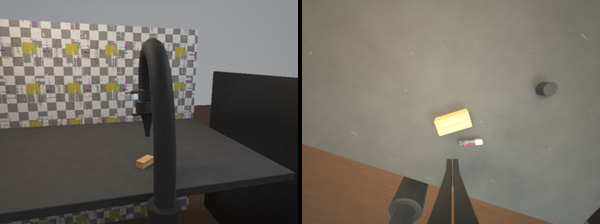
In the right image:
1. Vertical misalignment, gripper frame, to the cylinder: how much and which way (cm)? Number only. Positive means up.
+8.9
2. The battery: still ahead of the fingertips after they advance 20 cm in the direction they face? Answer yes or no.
no
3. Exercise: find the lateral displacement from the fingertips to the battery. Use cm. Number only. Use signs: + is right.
+4.3
